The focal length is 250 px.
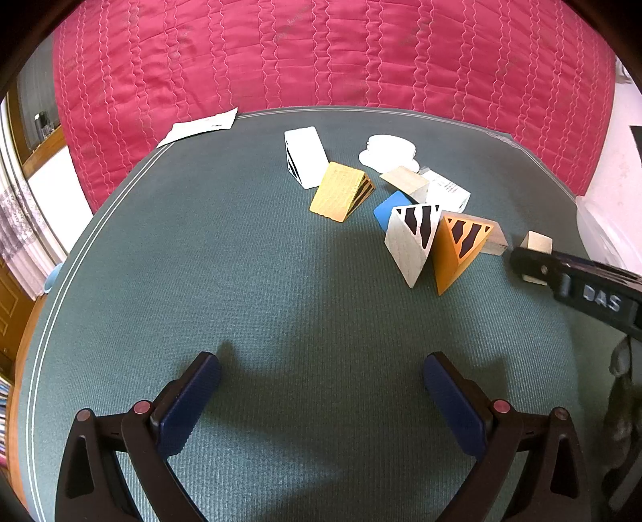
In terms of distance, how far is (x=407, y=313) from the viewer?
0.13 m

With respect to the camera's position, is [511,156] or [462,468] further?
[511,156]

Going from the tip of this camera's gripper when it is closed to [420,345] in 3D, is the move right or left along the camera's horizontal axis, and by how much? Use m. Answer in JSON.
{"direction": "right", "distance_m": 0.052}

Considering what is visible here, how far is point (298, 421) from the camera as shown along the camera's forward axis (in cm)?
9.9

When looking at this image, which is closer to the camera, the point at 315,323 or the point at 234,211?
the point at 315,323

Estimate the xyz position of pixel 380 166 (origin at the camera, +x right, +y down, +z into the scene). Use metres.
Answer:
(0.058, -0.114, 0.222)

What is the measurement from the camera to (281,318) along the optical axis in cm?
13.1

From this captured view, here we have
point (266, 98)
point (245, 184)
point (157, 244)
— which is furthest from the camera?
point (266, 98)

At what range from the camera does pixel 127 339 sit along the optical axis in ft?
0.39

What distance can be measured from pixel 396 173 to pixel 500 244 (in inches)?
3.86

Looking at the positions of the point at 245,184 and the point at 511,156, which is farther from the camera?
the point at 511,156

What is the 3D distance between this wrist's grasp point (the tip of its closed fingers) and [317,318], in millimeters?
15

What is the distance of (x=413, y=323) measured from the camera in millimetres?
128

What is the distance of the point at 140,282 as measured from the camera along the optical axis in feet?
0.48

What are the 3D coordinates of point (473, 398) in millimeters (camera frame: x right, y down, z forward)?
(52, 40, 66)

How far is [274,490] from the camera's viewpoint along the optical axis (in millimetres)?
78

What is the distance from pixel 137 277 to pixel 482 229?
24.5cm

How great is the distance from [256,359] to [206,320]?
4.0cm

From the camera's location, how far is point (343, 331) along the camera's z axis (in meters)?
0.13

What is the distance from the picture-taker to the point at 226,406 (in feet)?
0.33

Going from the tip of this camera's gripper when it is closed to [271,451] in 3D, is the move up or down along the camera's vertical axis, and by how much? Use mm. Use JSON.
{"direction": "down", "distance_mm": 41}

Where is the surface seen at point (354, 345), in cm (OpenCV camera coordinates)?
(1.6, 3.2, 12.1)

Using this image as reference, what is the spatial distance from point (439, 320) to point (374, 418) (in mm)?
66

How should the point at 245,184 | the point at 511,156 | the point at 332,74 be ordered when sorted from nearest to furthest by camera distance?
the point at 245,184 → the point at 511,156 → the point at 332,74

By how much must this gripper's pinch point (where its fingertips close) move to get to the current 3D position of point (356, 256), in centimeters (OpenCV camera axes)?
(2.2, -5.1, 2.7)

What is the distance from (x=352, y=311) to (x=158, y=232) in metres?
0.18

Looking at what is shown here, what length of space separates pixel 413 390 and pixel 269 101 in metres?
0.53
